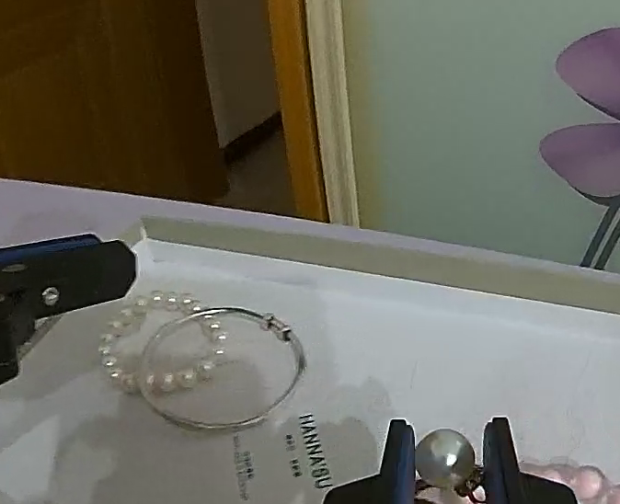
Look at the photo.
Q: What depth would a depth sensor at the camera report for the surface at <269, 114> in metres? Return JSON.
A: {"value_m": 2.399}
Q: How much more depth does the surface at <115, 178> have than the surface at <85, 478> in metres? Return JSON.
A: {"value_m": 1.493}
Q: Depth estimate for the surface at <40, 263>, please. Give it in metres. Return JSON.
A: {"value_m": 0.153}
